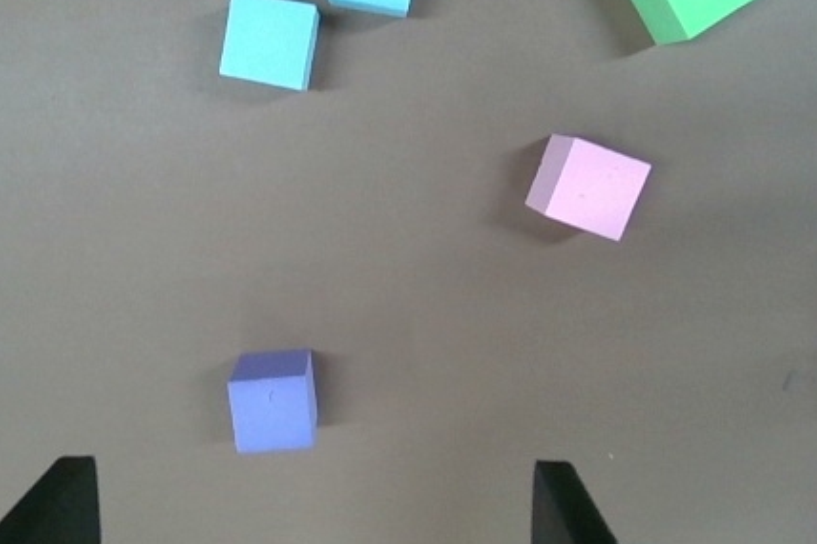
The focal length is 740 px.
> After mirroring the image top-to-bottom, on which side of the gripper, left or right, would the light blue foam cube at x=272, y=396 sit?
Left
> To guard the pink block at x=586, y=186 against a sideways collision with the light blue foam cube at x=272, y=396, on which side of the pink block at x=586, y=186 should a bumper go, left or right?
Left
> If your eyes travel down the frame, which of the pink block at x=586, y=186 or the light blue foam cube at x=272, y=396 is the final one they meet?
The light blue foam cube
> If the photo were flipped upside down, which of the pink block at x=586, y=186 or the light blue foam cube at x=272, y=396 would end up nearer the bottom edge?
The pink block
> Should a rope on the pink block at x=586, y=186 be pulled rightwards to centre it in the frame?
No
